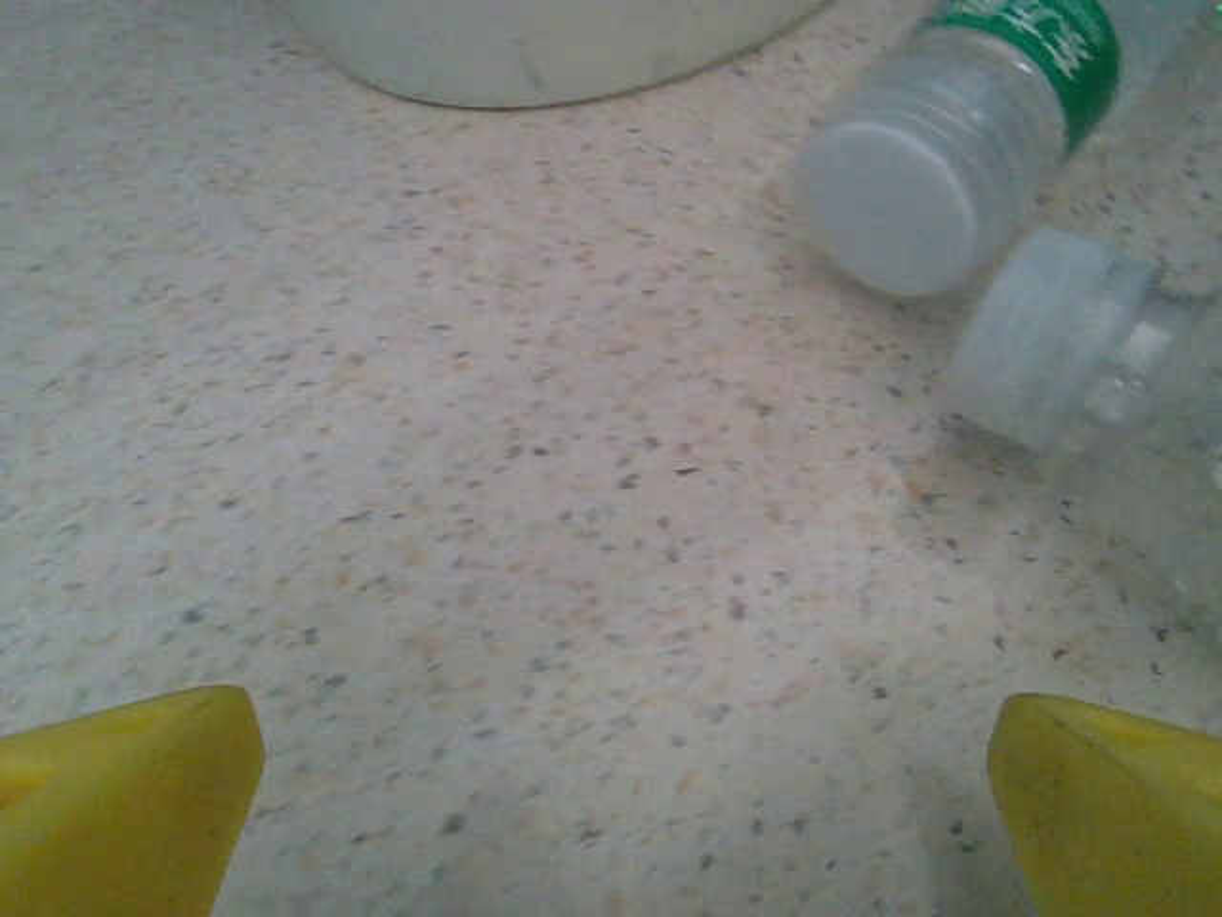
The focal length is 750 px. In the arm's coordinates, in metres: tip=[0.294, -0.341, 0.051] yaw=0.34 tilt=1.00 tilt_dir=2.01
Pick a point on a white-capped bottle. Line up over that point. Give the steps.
White-capped bottle: at (923, 176)
Where the gripper would land: (656, 770)
Offset right in the image ~ 0.051 m
Offset up in the image ~ 0.085 m
Image right, in the arm's axes = (cos(yaw), sin(yaw)) = (cos(0.34), sin(0.34)) = (0.943, 0.333)
Image up, in the arm's axes = (-sin(yaw), cos(yaw)) = (-0.333, 0.943)
Move = offset right * image right + offset up * image up = 0.051 * (0.943, 0.333) + 0.085 * (-0.333, 0.943) = (0.020, 0.097) m
Target = tip + move = (0.294, -0.341) + (0.020, 0.097) = (0.314, -0.244) m
Distance to move = sqrt(0.020**2 + 0.097**2) = 0.099 m
Lined up already (within 0.02 m)? 0.099 >= 0.02, so no
